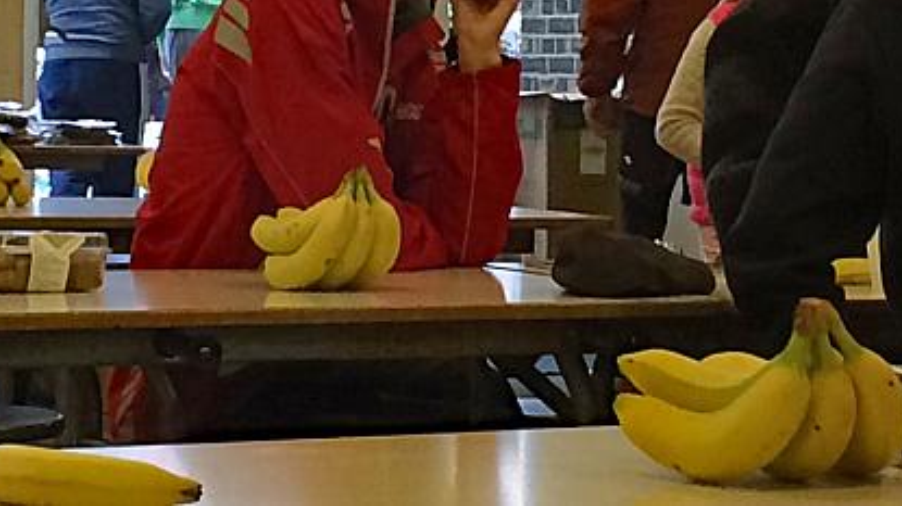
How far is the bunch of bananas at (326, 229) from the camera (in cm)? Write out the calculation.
Opposite edges: (262, 275), (396, 210)
Actual size ≈ 20.5 cm
Size in the image = √((396 - 262)² + (275 - 210)²) = 149 px
Focal length ≈ 2620 px
Depth = focal length · actual size / size in the image = 2620 · 20.5 / 149 = 360.5 cm
